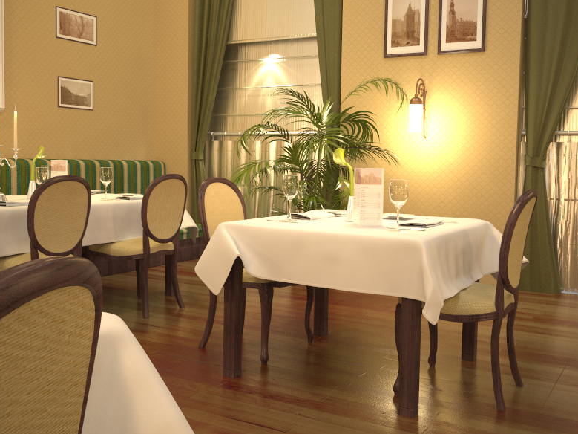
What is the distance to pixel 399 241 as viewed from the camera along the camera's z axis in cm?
269

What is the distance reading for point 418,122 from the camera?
555 cm

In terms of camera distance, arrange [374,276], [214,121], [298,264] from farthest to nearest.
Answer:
1. [214,121]
2. [298,264]
3. [374,276]

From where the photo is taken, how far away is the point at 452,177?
5742 millimetres

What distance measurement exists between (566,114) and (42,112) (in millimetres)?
4682

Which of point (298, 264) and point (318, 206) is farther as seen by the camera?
point (318, 206)

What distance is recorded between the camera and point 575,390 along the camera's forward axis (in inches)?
122

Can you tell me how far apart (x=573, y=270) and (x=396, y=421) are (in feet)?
11.1

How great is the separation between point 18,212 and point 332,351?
1977 mm

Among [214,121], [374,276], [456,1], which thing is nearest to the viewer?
[374,276]

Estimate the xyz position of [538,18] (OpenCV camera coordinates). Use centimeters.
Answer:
(204, -162, 530)

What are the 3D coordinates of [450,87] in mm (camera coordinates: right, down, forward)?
(1408, -1132, 5700)

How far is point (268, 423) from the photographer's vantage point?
2.68 meters

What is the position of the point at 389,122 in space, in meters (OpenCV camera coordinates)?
(0.92, -0.86, 6.01)

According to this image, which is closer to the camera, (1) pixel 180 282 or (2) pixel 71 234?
(2) pixel 71 234

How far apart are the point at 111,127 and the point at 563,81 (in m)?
4.41

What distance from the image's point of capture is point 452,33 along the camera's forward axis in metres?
5.64

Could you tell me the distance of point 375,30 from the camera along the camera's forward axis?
6.02 meters

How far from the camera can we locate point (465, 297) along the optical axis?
2899 millimetres

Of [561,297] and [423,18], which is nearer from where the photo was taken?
[561,297]

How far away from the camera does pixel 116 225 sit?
4.48 metres

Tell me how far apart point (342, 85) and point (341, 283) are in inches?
148

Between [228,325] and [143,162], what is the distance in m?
4.27
